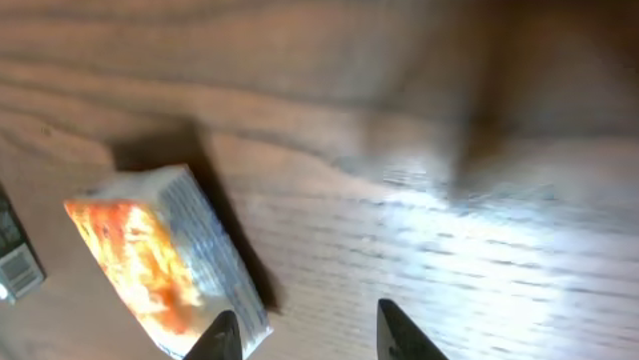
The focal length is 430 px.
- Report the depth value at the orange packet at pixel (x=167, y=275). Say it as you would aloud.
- Six inches
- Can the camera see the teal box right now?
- No
